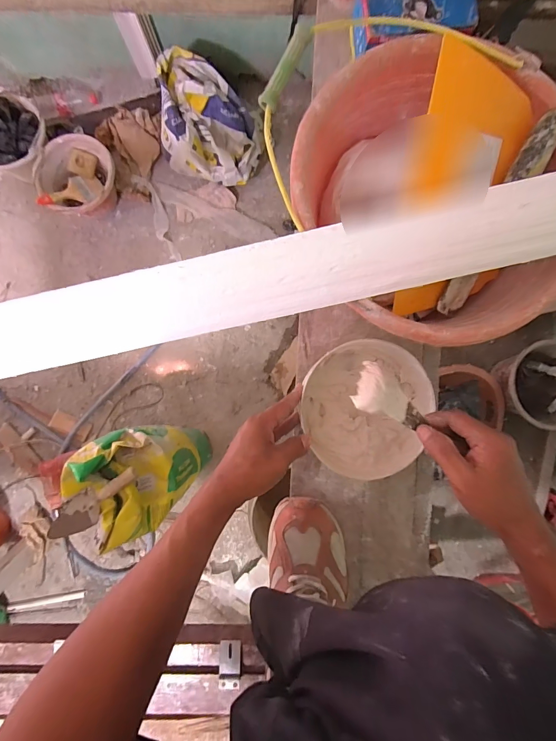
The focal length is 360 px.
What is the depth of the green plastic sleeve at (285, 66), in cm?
32.7
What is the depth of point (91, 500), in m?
0.930
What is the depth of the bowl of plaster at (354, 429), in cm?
50.2
